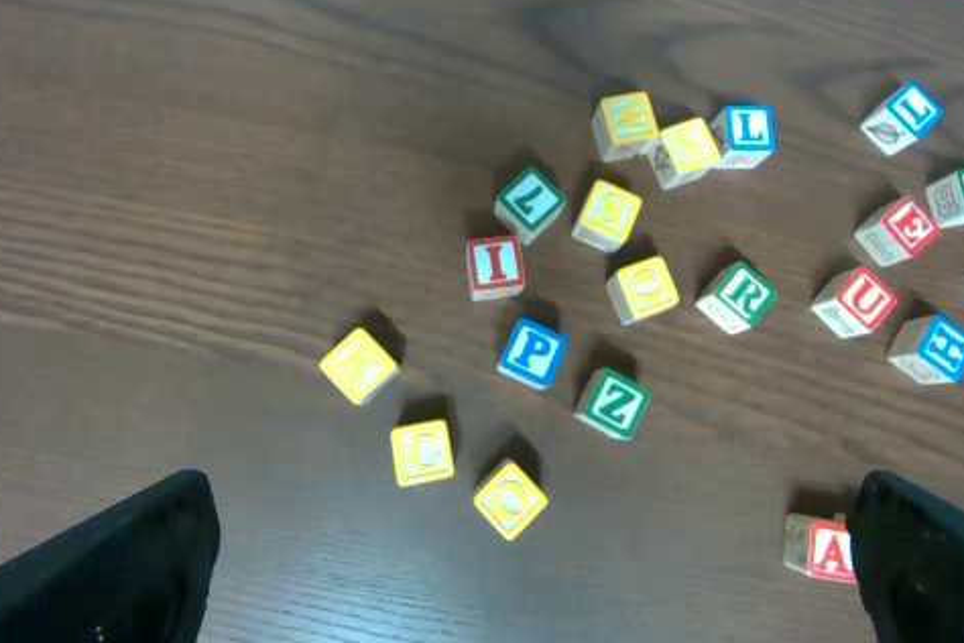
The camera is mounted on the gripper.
On a slide of this picture viewed from its printed side, which way from the blue block at <537, 346> is the yellow block at <356, 365>, left or right?
(a) left
(b) right
Answer: a
If the blue block at <537, 346> is struck on the side facing toward the yellow block at <356, 365>, which way does it get knocked from the camera's view, left or right?
(a) right
(b) left
Answer: a
